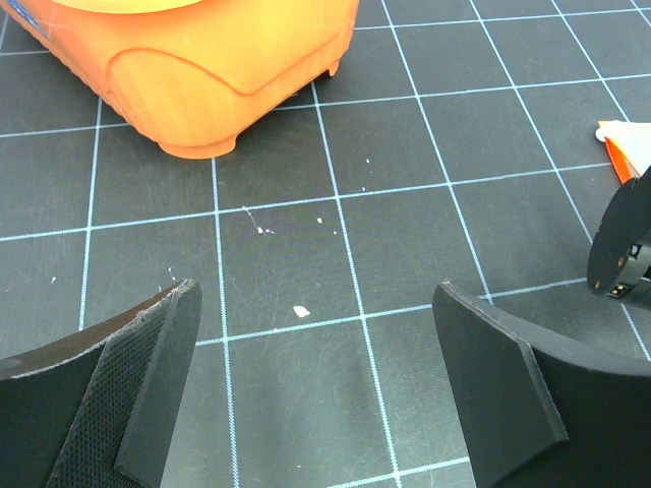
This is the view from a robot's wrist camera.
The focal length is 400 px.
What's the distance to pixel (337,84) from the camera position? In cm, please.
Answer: about 40.9 centimeters
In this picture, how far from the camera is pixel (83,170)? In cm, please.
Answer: about 34.8 centimeters
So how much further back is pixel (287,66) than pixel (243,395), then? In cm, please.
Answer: about 4.4 centimeters
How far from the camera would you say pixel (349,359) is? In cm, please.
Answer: about 29.2 centimeters
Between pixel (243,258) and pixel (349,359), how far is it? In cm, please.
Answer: about 11.4 centimeters
